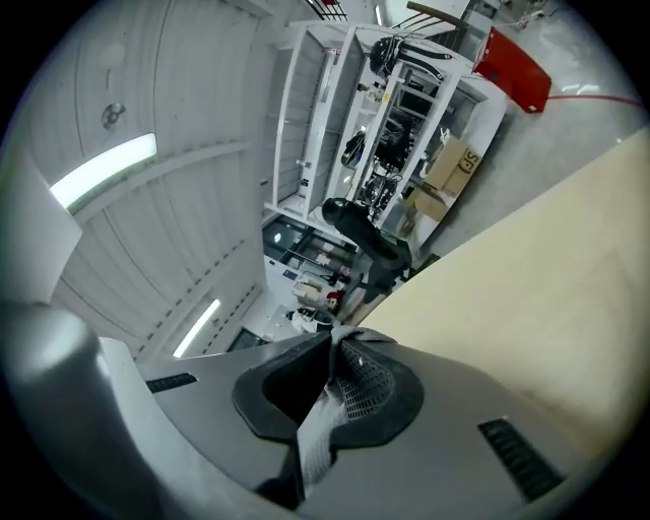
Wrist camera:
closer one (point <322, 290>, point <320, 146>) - point <320, 146>
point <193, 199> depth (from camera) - 1.50 metres
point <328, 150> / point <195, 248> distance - 2.23 metres
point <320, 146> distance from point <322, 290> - 3.87 metres
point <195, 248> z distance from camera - 1.82 metres
